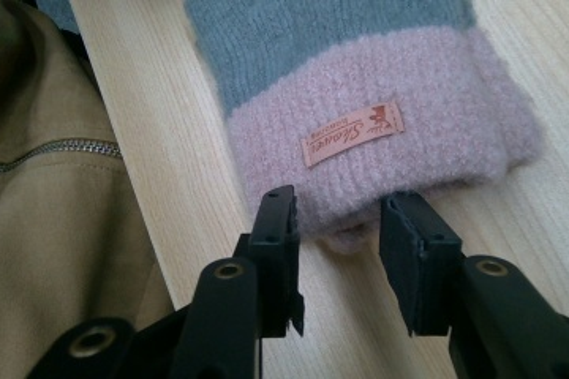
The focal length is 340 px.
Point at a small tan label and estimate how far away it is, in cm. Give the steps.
Location: (351, 135)
Edge pixels: (303, 150), (399, 113)
Size in pixels = sqrt((399 - 303)^2 + (150 - 113)^2) = 103 px
Physical size ≈ 3.4 cm
Depth = focal length * physical size / size in pixels = 340 * 3.4 / 103 = 11.2 cm
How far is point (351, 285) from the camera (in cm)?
12.8
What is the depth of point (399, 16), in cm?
12.1
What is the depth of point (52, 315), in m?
0.155
